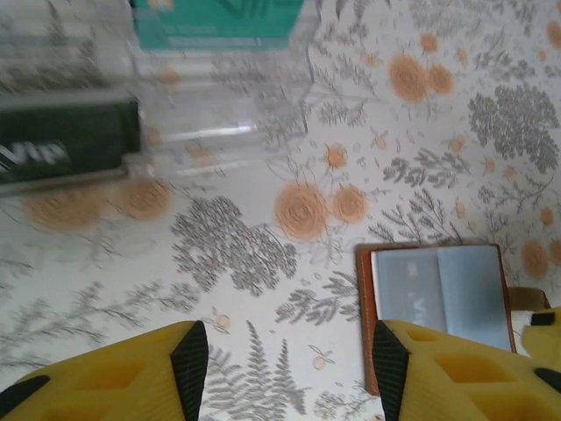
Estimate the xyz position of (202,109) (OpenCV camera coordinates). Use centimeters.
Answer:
(-5.4, -6.8, 22.9)

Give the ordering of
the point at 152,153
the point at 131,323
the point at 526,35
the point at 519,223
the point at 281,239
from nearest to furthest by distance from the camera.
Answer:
1. the point at 131,323
2. the point at 152,153
3. the point at 281,239
4. the point at 519,223
5. the point at 526,35

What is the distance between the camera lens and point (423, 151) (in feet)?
0.998

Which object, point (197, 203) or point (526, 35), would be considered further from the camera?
point (526, 35)

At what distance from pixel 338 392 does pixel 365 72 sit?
0.832 feet

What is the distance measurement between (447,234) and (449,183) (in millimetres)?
48

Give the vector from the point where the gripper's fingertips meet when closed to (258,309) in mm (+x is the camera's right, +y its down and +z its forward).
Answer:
(-18, 29, 127)

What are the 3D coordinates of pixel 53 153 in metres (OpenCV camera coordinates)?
(-0.112, -0.028, 0.164)

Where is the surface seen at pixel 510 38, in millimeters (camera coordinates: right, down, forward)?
(263, -200, 392)

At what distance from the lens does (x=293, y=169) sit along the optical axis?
0.817ft

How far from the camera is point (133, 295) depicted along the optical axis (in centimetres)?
19.4

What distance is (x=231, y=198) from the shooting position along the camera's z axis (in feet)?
0.745

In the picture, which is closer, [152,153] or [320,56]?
[152,153]

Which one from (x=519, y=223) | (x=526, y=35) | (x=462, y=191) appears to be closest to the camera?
(x=462, y=191)

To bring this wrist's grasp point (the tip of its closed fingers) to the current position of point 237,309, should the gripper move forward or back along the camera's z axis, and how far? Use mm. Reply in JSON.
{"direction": "forward", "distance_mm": 122}

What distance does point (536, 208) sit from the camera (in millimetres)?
354

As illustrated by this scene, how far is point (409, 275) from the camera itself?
261 millimetres

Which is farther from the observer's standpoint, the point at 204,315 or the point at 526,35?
the point at 526,35

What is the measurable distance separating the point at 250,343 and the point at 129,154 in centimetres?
13.4

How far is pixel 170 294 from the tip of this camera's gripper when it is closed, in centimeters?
12.9

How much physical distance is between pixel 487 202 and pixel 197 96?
281 mm

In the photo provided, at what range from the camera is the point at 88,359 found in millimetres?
70

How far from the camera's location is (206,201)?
0.722 ft

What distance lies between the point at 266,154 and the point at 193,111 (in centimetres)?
5.6

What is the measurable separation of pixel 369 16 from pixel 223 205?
8.89 inches

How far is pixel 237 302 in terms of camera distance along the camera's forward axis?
0.216 metres

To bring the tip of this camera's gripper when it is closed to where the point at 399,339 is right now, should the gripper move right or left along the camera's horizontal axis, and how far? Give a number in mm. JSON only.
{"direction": "right", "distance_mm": 24}
